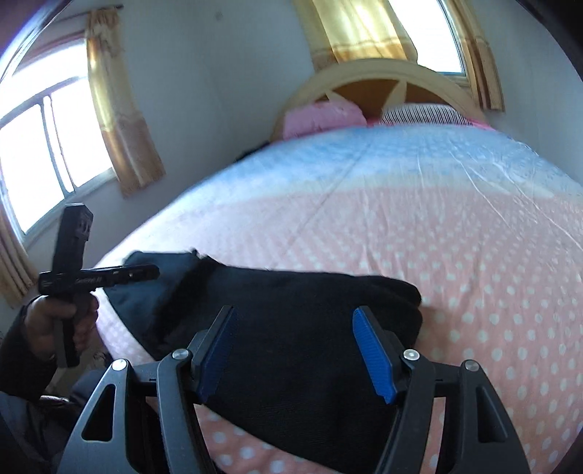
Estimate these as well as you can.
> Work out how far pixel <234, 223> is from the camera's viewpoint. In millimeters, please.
392 millimetres
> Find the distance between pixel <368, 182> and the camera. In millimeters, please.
376 millimetres
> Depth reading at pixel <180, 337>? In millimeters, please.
175 millimetres
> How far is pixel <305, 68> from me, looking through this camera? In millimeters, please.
1396 millimetres
